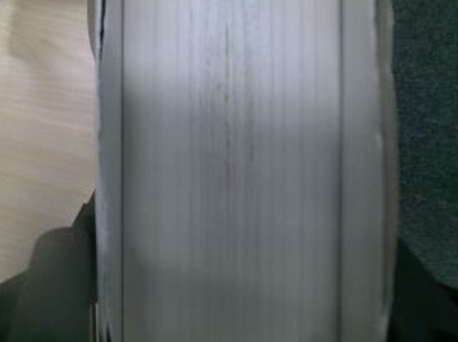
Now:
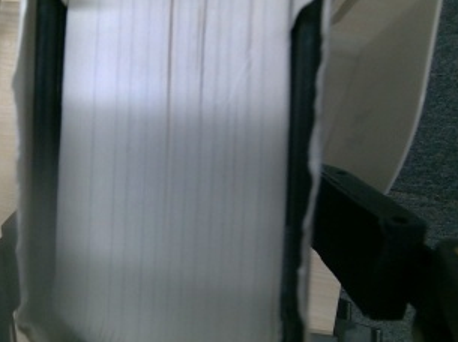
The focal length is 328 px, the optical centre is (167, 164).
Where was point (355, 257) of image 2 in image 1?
on the gripper
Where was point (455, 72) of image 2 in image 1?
[411, 75]
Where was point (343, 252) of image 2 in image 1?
on the gripper
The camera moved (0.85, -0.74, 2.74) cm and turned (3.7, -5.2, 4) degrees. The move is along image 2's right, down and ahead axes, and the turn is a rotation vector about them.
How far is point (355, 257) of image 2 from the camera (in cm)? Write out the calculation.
Same point in image 1: it moves with the camera, so can't triangulate
Depth ~ 7.6 cm
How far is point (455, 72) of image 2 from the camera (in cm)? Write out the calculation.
Same point in image 1: (411, 75)
Lens distortion: small
Without the rotation = (411, 75) rotated by (-3.7, 5.2, -4) degrees = (449, 73)
Shift in x = 449 - 455 = -6 px, too small to triangulate
Depth ~ 84.3 cm
